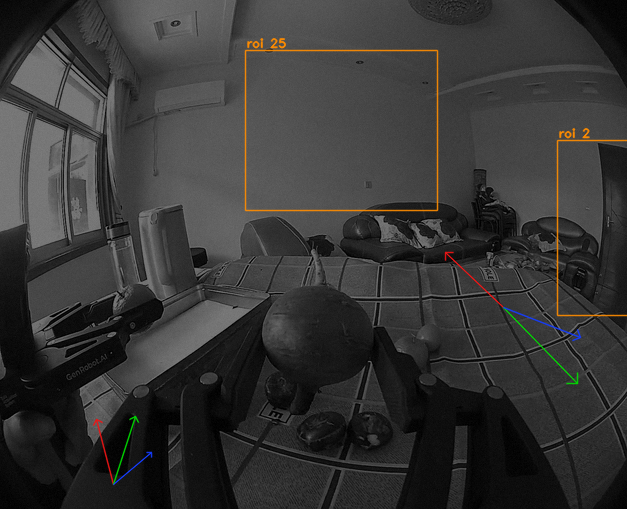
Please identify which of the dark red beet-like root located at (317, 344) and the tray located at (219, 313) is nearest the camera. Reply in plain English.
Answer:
Going with the dark red beet-like root.
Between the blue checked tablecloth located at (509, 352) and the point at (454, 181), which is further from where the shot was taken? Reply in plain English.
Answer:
The point at (454, 181) is further away.
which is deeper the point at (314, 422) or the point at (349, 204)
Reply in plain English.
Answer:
The point at (349, 204) is the more distant one.
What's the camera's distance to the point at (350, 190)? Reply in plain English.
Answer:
Around 2.8 meters.
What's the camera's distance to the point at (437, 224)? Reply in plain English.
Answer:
Its depth is about 2.7 meters.
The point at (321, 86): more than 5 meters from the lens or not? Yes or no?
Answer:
no
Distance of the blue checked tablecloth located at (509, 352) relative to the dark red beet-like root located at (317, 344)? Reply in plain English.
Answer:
approx 0.3 meters
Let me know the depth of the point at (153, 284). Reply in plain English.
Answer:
Estimated at 0.5 meters.
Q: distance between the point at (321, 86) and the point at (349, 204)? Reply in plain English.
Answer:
The distance is about 1.6 meters.
